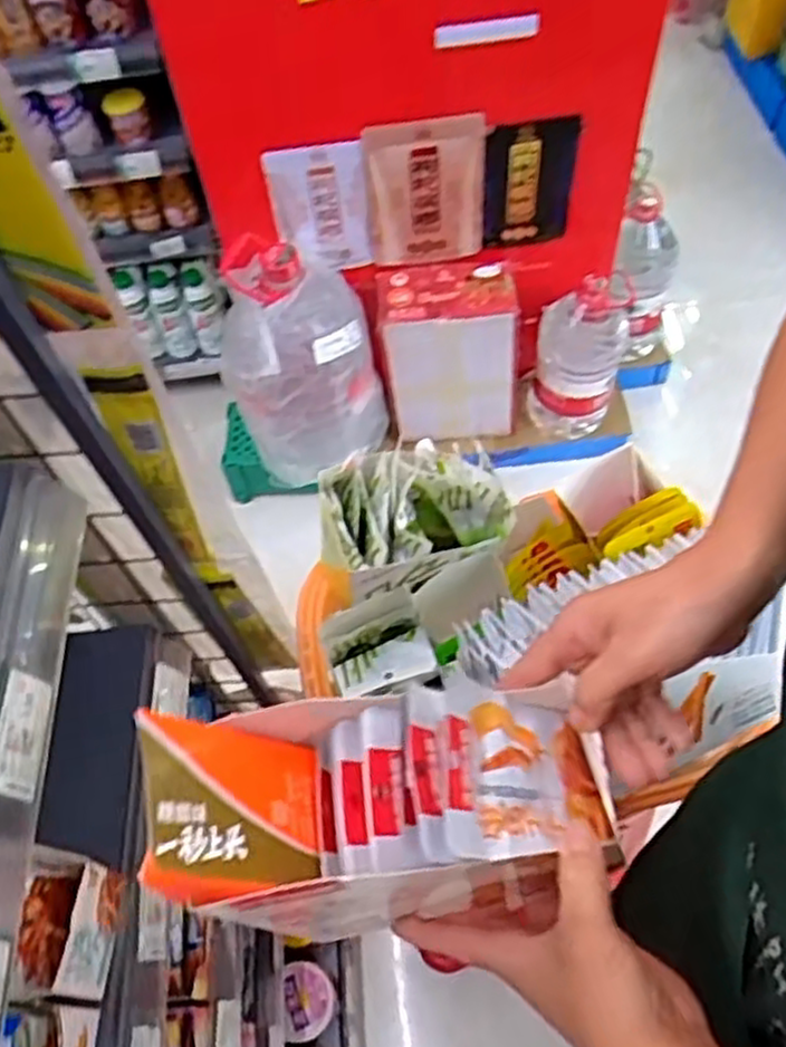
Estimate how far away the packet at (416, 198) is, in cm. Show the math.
Endpoints: (423, 120), (423, 263)
Actual size ≈ 22.7 cm
Apparent size = 263 - 120 = 143 px
Focal length ≈ 820 px
Distance = focal length · actual size / apparent size = 820 · 22.7 / 143 = 130.2 cm
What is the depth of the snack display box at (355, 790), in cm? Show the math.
Endpoints: (139, 872), (615, 816)
Actual size ≈ 22.5 cm
Apparent size = √((615 - 139)² + (872 - 816)²) = 479 px
Distance = focal length · actual size / apparent size = 820 · 22.5 / 479 = 38.5 cm
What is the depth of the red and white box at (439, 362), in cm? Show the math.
Endpoints: (447, 263), (447, 440)
Actual size ≈ 32.7 cm
Apparent size = 440 - 263 = 177 px
Distance = focal length · actual size / apparent size = 820 · 32.7 / 177 = 151.5 cm
